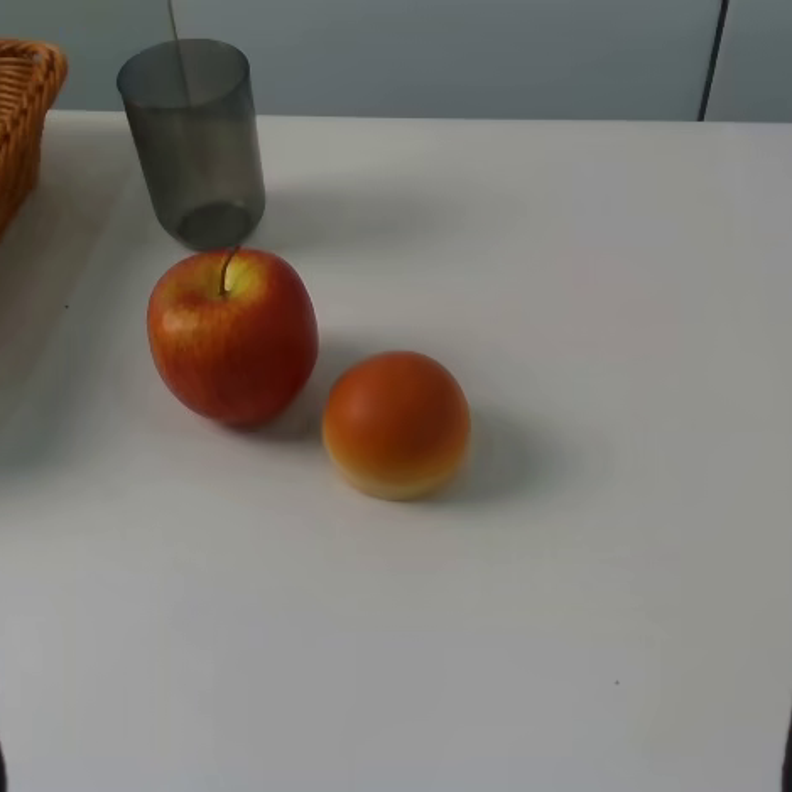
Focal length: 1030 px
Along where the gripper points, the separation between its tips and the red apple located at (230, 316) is 335 millimetres.
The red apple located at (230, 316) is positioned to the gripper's left.
